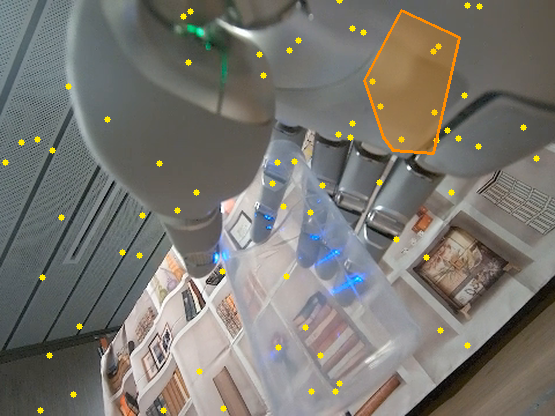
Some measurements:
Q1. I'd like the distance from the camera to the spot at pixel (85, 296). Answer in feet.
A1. 5.9

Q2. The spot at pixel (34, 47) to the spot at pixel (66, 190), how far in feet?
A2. 2.0

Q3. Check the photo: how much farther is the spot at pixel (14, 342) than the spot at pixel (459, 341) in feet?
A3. 3.9

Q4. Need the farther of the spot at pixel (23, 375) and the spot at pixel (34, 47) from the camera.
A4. spot at pixel (23, 375)

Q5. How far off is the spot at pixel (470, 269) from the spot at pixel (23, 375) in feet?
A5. 7.9

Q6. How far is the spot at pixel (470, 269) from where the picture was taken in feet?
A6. 1.7

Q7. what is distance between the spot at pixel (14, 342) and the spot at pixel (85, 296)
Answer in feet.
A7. 1.4

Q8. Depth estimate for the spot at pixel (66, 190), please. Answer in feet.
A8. 4.4

